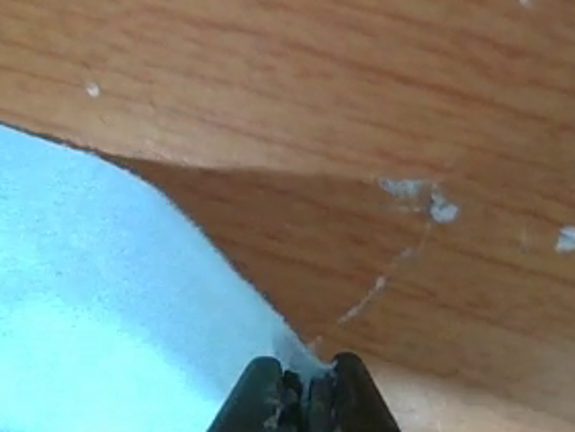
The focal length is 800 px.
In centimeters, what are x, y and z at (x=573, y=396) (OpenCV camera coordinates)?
(3.9, 2.4, 11.3)

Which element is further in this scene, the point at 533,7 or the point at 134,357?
the point at 134,357

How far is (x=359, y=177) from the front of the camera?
0.11m

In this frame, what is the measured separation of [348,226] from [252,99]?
0.02 m

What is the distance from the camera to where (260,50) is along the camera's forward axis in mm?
106

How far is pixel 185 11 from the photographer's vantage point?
0.348 ft

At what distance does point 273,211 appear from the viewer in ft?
0.37

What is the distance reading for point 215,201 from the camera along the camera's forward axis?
0.11 meters

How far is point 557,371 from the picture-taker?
0.11m

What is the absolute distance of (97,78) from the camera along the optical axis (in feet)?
0.36

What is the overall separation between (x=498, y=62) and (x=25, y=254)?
0.237 ft

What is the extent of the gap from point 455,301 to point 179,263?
0.04m

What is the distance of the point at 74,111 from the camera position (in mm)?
113

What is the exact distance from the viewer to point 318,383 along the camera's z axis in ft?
0.30

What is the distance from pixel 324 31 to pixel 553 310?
1.90 inches

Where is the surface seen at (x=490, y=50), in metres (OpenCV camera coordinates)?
(0.026, -0.021, 0.100)

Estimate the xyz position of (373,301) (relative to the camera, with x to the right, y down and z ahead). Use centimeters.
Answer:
(1.2, 1.2, 11.4)
